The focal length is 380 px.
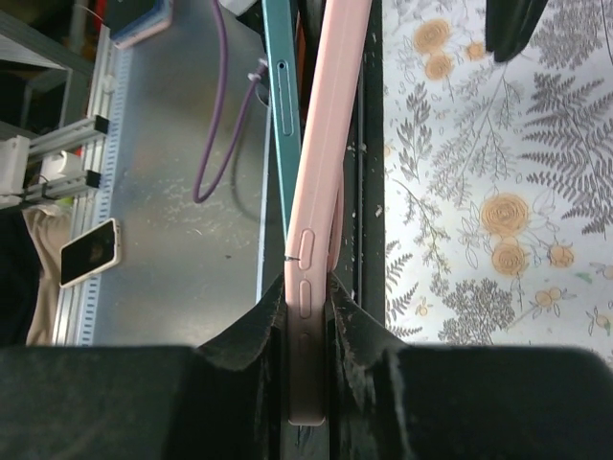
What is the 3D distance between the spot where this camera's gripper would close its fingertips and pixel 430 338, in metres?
0.249

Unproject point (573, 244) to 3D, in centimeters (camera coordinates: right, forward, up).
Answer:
(22.0, 31.1, -0.9)

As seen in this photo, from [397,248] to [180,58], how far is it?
502mm

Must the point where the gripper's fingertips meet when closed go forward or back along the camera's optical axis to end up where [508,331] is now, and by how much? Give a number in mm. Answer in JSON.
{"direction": "forward", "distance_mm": 174}

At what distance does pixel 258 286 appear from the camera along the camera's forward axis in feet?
1.514

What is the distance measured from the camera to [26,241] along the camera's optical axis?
34.73 inches

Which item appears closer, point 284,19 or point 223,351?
point 223,351

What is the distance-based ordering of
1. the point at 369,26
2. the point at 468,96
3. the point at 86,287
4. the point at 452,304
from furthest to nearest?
the point at 86,287, the point at 369,26, the point at 468,96, the point at 452,304

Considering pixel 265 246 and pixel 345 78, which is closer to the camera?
pixel 345 78

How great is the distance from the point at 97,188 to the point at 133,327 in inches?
11.07

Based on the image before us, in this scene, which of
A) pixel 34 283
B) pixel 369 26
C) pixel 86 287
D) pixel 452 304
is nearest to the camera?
pixel 452 304

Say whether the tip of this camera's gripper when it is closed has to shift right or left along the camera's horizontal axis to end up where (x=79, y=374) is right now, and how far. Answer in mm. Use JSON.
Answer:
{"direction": "left", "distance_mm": 19}

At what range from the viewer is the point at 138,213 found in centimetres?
60.9

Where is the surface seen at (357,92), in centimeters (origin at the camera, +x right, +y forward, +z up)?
(5.7, 44.7, 16.9)

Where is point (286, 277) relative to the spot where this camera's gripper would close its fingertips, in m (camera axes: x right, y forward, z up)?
(-0.005, -0.044, 0.007)

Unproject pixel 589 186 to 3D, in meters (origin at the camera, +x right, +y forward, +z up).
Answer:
(0.235, 0.313, 0.040)

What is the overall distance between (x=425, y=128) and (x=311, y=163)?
1.089 feet

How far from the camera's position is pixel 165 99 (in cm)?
63.1

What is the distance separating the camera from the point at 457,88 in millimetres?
384

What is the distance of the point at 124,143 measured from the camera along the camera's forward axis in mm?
668

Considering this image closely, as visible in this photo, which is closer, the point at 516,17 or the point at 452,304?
the point at 516,17

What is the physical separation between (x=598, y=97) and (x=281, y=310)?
1.197 ft

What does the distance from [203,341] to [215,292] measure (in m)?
0.065

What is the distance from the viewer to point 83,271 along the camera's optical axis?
0.639m

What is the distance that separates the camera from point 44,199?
2.489ft

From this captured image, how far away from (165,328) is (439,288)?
0.380m

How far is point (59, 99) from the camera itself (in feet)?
6.956
